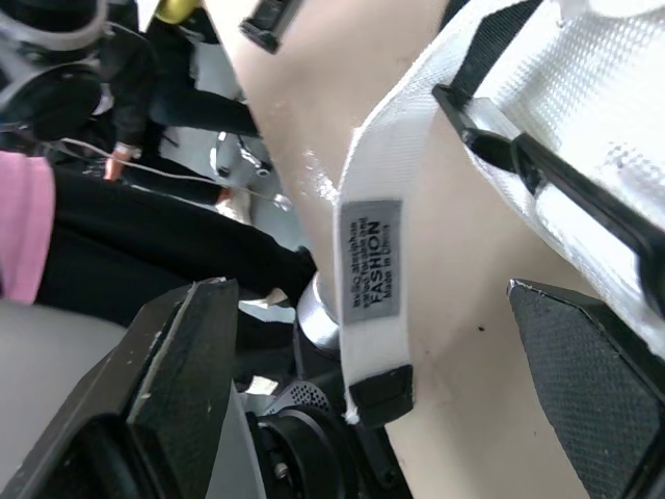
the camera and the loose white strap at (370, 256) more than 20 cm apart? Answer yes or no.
no
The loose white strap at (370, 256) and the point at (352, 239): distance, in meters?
It's about 0.009 m.
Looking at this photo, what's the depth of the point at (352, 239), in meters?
Somewhere near 0.120 m.
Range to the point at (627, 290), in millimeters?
56 mm from the camera.
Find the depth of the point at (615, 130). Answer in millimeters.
73 mm or so.
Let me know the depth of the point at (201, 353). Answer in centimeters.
Somewhere near 7.3 cm.
